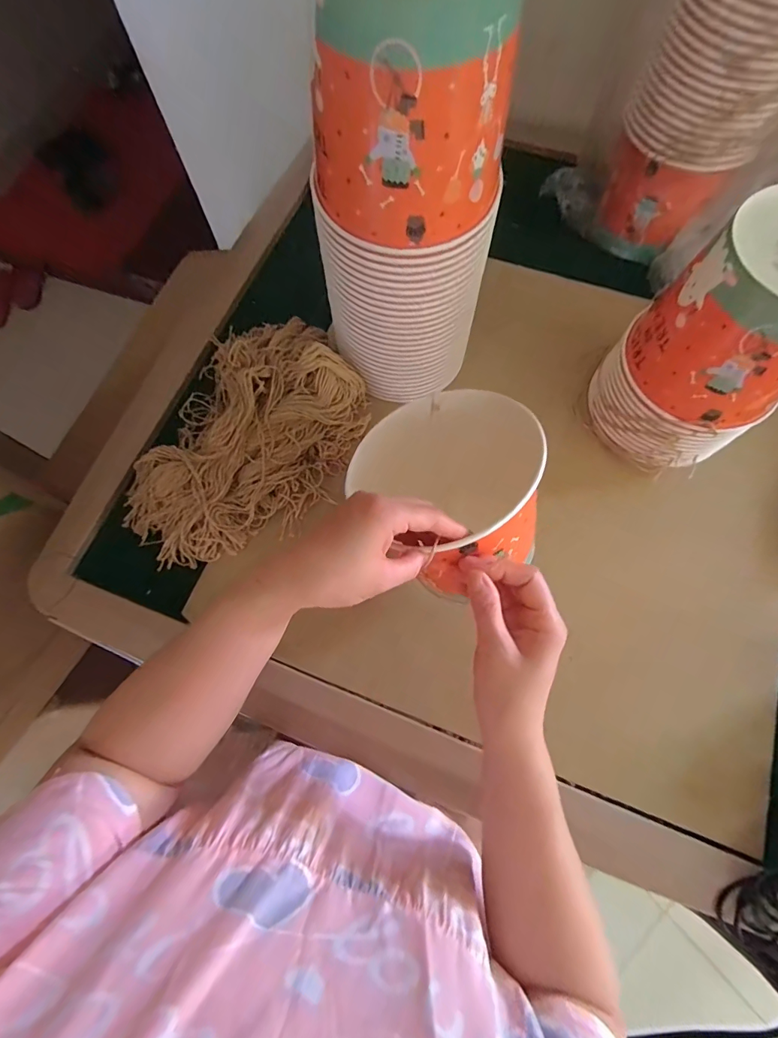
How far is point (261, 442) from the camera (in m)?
0.445
